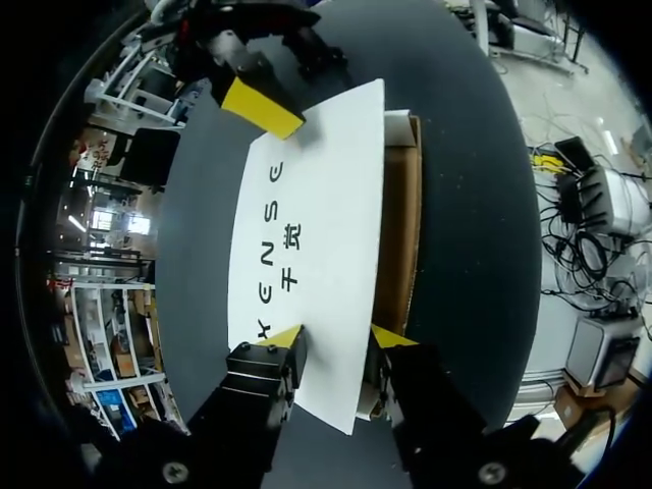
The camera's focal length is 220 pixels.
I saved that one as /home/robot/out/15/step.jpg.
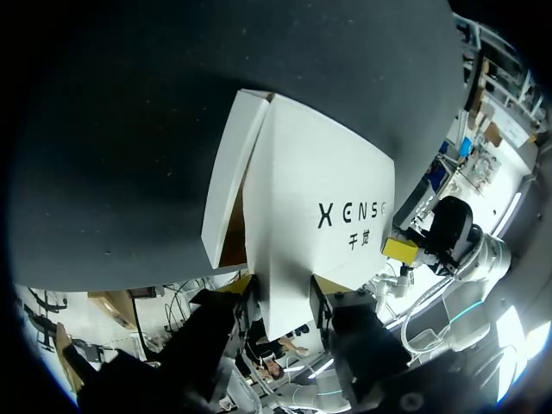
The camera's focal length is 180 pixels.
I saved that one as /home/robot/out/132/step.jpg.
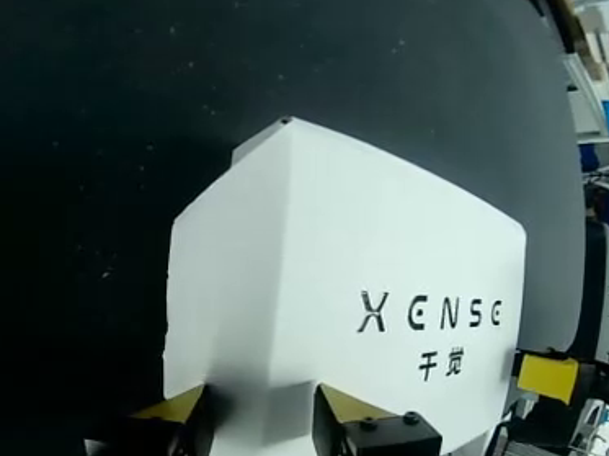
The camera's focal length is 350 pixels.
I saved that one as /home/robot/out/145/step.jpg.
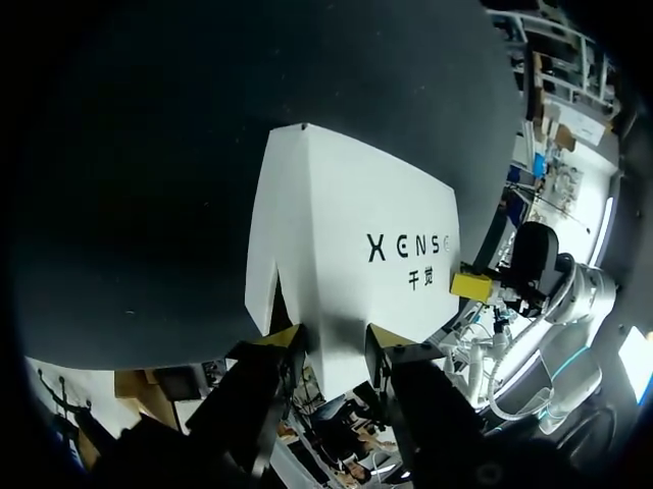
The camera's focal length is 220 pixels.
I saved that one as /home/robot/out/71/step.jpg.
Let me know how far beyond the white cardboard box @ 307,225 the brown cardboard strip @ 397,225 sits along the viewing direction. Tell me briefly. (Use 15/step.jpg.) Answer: Approximately 2.3 centimetres.
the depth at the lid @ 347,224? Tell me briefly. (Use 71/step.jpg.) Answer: 10.7 centimetres.
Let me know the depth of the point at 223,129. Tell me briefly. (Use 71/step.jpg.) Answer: I'd estimate 10.0 centimetres.
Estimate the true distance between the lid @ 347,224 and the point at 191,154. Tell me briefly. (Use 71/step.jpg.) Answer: Close to 10.0 centimetres.
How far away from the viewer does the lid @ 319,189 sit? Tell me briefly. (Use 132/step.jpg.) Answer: Approximately 10.5 centimetres.
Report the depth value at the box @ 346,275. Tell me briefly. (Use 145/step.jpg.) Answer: The camera is 11.9 centimetres from the box @ 346,275.
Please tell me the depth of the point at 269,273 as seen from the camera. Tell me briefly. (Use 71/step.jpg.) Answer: I'd estimate 12.4 centimetres.
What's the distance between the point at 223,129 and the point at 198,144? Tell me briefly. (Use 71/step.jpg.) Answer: That's roughly 1.8 centimetres.
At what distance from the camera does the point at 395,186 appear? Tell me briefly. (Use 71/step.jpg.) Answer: Maybe 13.3 centimetres.
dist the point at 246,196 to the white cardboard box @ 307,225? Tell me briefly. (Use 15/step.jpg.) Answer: They're about 8.2 centimetres apart.
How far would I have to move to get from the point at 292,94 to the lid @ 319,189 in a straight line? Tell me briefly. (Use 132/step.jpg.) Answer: Around 7.9 centimetres, point to point.
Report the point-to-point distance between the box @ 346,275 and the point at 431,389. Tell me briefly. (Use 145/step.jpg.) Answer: It's about 8.2 centimetres.
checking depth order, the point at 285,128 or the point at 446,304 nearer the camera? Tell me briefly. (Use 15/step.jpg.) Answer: Should be the point at 285,128.
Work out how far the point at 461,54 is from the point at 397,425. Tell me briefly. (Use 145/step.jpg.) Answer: approx 30.1 centimetres
